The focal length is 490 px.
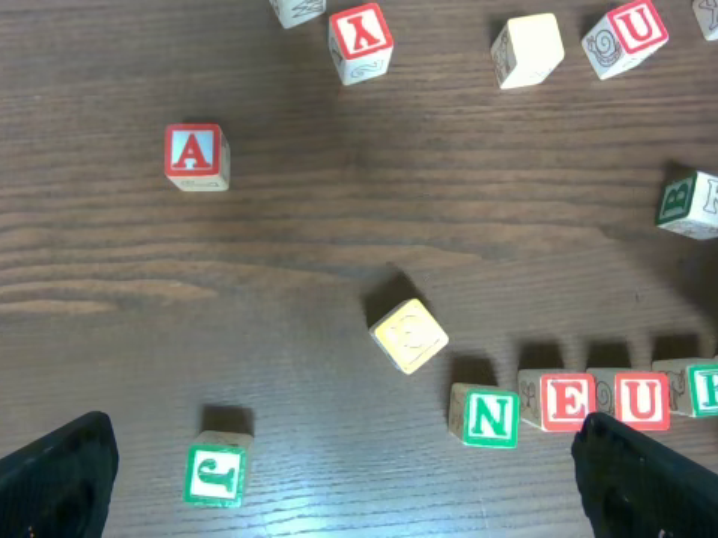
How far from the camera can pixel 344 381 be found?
0.938 feet

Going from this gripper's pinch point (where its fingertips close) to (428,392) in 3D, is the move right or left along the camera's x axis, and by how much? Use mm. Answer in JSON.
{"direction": "right", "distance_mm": 45}

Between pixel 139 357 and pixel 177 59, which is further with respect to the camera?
pixel 177 59

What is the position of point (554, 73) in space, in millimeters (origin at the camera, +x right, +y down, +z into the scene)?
(126, -127, 319)

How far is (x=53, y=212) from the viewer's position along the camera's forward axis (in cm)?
28.2

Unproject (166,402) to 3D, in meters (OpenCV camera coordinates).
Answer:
(-0.111, 0.077, 0.276)

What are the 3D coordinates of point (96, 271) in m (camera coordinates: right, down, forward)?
(-0.155, 0.001, 0.280)

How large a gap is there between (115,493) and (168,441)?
4.1cm

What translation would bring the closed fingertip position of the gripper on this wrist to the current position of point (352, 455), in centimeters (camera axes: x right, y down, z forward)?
(0.0, 7.4, 18.7)

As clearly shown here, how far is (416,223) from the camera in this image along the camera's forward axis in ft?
0.98

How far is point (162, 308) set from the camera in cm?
28.1

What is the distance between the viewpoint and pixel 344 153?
0.988ft

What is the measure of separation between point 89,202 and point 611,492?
11.73 inches

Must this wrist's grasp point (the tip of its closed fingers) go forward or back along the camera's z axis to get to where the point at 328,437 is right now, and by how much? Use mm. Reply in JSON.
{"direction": "forward", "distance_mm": 187}

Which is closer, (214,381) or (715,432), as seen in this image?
(214,381)

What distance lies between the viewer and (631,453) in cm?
7.8

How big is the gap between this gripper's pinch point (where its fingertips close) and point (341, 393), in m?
0.19

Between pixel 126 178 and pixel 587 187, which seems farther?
pixel 587 187

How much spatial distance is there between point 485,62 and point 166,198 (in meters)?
0.22

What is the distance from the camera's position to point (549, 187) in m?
0.31

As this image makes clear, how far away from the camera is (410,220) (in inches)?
11.82

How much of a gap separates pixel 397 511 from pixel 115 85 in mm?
307

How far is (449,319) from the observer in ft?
0.97

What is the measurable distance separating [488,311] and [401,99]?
14.3 cm

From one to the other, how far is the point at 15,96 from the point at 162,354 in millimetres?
183
